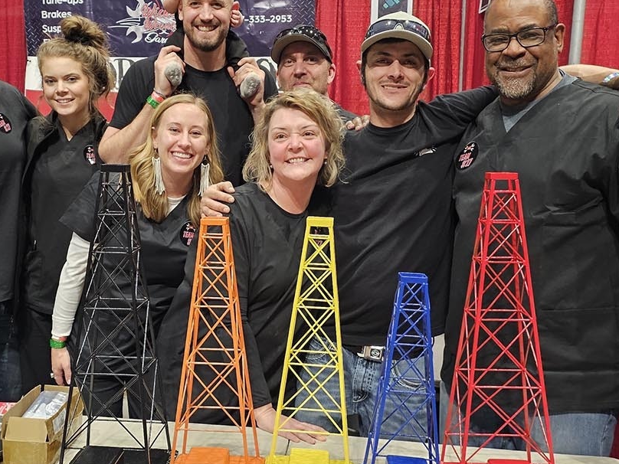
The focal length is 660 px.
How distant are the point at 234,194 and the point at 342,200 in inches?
11.6

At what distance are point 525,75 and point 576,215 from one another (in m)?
0.36

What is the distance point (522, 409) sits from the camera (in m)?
1.62

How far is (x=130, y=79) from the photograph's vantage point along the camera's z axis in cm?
219

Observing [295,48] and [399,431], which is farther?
[295,48]

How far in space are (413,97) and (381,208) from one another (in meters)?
0.32

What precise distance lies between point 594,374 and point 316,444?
68cm

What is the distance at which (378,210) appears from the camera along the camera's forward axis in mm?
1782

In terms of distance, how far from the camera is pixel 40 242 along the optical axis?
2120 mm

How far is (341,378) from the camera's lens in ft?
4.21

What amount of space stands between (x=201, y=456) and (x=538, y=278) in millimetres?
915

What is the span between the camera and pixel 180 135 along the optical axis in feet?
5.84

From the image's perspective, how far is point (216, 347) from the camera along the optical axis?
176cm

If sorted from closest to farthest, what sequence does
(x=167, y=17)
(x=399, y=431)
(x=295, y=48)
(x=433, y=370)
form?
(x=433, y=370)
(x=399, y=431)
(x=295, y=48)
(x=167, y=17)

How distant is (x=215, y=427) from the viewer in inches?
63.0

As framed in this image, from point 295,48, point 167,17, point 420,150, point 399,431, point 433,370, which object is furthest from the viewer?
point 167,17

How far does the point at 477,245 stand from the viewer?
1.37 m

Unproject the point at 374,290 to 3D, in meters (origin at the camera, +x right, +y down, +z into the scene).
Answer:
(0.16, 0.15, 1.74)

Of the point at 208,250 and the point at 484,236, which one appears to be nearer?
the point at 484,236

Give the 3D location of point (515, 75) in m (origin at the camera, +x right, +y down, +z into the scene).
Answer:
(0.51, -0.39, 1.71)

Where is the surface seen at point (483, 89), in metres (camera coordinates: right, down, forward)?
(0.50, -0.42, 2.00)

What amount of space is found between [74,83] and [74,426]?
3.74 ft
